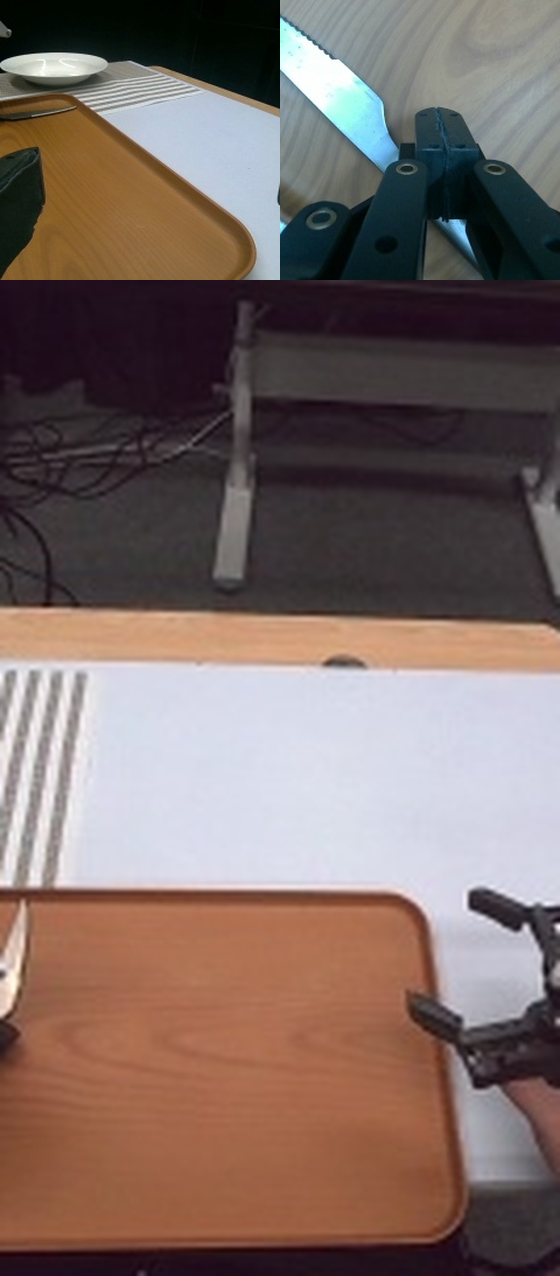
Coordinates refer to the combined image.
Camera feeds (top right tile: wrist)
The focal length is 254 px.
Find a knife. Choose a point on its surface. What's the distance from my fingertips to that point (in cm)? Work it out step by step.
Where the fingertips would meet: pixel (441, 144), depth: about 11.2 cm
Knife: pixel (329, 87), depth: about 10.7 cm
Ahead = object depth - fingertip depth = 10.7 - 11.2 = -0.5 cm
Right of the fingertips: about -4.8 cm
Down from the fingertips: about -2.4 cm
Distance = sqrt(ahead^2 + right^2 + down^2) = sqrt((-0.5)^2 + (-4.8)^2 + (-2.4)^2) = 5.4 cm
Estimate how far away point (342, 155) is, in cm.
10.7
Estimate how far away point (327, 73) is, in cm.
10.7
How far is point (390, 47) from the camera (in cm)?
11.2
